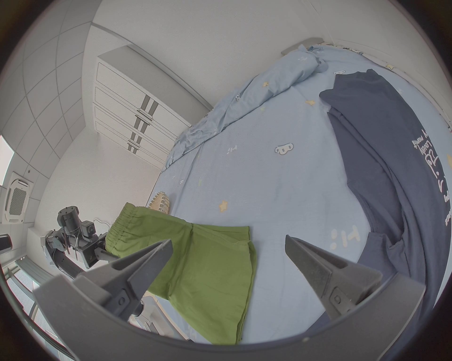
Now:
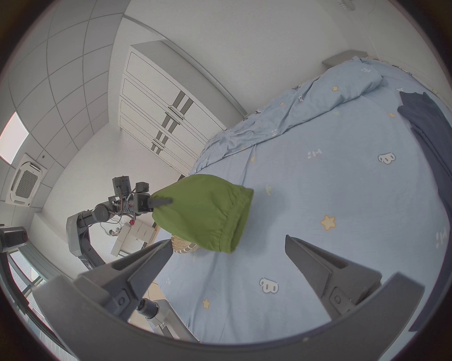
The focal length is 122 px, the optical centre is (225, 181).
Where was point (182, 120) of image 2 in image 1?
[151, 121]
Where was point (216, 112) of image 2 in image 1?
[180, 111]
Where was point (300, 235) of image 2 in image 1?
[207, 215]
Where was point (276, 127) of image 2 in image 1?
[217, 126]
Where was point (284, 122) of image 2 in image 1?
[222, 121]
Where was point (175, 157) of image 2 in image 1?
[150, 155]
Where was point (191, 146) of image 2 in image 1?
[163, 143]
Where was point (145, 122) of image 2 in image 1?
[118, 125]
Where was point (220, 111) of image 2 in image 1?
[185, 109]
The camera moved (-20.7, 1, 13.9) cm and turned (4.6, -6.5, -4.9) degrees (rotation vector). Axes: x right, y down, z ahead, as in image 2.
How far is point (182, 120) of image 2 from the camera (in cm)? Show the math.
Match in image 1: (151, 121)
Lens distortion: too large to triangulate
Depth by eye ≈ 138.7 cm
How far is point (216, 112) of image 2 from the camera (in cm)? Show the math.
Match in image 1: (180, 111)
Lens distortion: too large to triangulate
Depth by eye ≈ 125.4 cm
